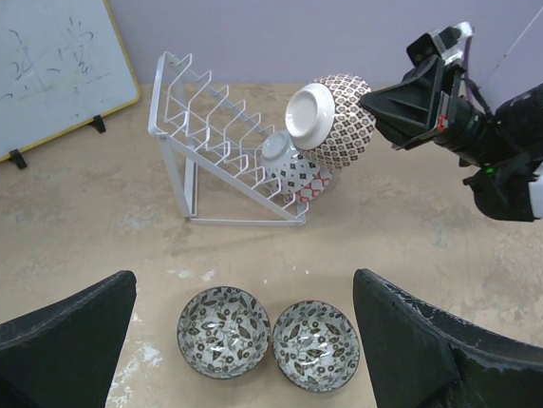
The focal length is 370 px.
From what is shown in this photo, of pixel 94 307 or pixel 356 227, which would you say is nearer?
pixel 94 307

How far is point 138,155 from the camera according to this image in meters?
0.660

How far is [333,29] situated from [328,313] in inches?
23.48

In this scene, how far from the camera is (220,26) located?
730 mm

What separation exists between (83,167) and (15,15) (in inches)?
9.39

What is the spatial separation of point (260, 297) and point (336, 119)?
0.289 m

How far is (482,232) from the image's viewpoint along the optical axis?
69.9 cm

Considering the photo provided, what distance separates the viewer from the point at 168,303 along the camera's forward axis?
519mm

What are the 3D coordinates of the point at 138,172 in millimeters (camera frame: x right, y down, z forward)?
(-232, -54, 639)

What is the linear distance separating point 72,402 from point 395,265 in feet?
1.962

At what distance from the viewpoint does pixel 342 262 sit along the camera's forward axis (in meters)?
0.614

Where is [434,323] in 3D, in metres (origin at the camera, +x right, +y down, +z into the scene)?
(0.039, 0.029, 0.088)

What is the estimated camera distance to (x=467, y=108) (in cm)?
42.8

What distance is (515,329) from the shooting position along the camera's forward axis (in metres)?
0.604

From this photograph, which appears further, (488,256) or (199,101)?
(199,101)

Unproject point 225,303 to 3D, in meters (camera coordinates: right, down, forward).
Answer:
(-0.064, 0.138, 0.505)

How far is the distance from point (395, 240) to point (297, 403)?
0.330m

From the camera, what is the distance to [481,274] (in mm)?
656

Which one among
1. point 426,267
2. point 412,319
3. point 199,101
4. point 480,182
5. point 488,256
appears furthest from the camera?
point 199,101

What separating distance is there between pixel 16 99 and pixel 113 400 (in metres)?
0.474

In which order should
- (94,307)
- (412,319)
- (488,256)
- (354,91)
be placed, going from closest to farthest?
(412,319) → (94,307) → (354,91) → (488,256)

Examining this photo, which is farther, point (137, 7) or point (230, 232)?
point (137, 7)

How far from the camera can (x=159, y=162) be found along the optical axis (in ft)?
2.168
